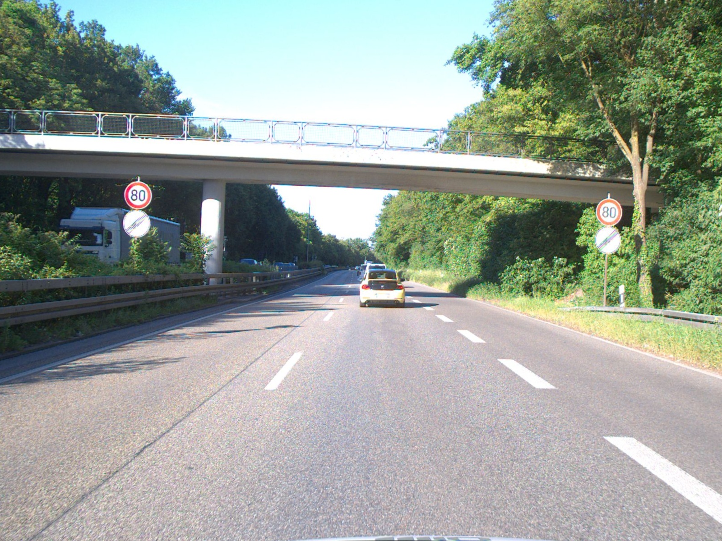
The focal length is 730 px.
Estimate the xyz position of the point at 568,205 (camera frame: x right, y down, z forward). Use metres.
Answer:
(10.99, -3.26, 38.07)

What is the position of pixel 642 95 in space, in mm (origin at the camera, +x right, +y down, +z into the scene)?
(7261, -4306, 18474)

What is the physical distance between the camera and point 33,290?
1386 cm

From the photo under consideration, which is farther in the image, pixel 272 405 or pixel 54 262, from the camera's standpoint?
pixel 54 262

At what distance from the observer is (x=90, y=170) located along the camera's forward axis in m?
32.8

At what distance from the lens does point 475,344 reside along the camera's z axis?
49.6 feet

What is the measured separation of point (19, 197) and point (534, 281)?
3205cm

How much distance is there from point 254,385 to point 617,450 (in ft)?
16.2

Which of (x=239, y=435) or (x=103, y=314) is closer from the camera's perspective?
(x=239, y=435)

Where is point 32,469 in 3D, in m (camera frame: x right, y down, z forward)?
(-2.48, 1.43, 5.64)

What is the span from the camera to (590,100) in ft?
78.6

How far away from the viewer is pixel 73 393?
353 inches

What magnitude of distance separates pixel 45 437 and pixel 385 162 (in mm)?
24998

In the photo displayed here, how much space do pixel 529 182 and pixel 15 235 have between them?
22.8 m

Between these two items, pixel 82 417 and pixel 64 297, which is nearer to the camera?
pixel 82 417

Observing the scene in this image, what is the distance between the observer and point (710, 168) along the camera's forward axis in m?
21.8

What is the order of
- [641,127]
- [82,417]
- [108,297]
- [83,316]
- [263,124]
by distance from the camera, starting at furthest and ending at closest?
[263,124], [641,127], [108,297], [83,316], [82,417]

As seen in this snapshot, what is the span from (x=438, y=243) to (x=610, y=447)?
7185 centimetres

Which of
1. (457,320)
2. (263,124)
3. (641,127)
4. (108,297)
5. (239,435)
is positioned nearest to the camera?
(239,435)

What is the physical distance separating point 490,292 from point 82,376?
29.7 meters

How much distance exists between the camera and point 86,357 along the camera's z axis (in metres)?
12.3

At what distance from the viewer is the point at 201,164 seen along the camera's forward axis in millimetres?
32233

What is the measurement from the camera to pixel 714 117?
22280mm
